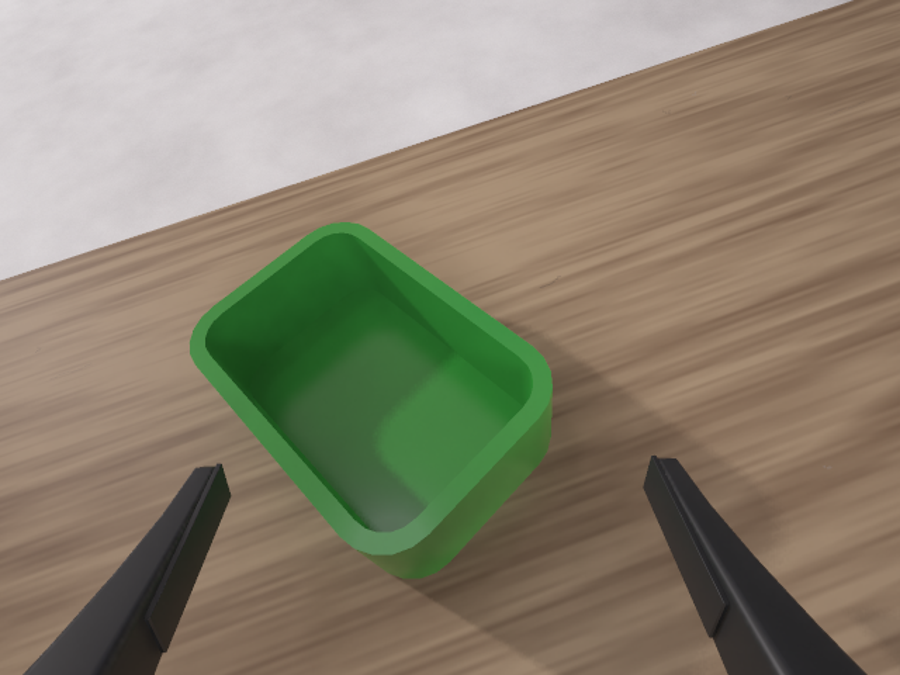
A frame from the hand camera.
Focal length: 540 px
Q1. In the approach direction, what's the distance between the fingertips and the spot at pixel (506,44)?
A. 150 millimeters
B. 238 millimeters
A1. B.

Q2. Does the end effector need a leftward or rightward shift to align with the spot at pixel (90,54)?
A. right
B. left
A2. B.

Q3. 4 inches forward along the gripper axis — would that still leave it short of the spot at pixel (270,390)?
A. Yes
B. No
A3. B.

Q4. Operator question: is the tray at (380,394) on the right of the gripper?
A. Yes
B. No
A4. B.

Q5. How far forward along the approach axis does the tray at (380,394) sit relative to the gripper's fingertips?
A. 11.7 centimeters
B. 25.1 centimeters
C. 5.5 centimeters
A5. C.

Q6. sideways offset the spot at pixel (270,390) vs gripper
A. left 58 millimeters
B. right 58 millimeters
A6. A.

